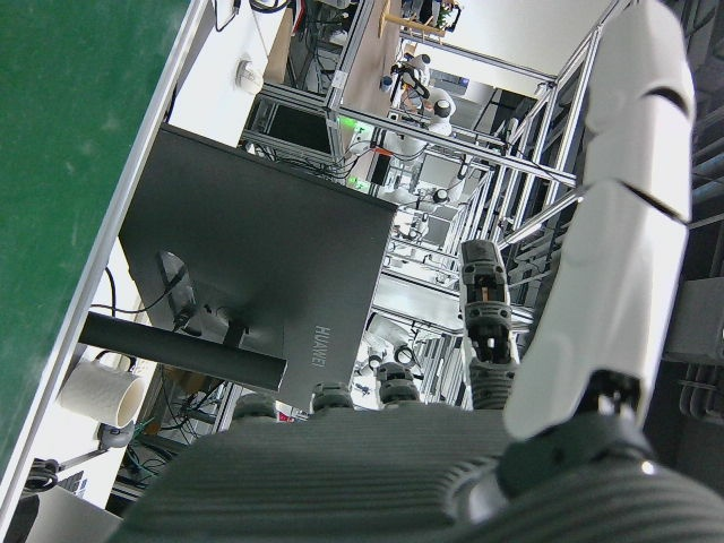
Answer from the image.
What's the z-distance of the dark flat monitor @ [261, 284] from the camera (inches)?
24.0 in
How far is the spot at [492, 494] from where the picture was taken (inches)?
3.1 in
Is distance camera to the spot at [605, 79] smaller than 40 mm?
No
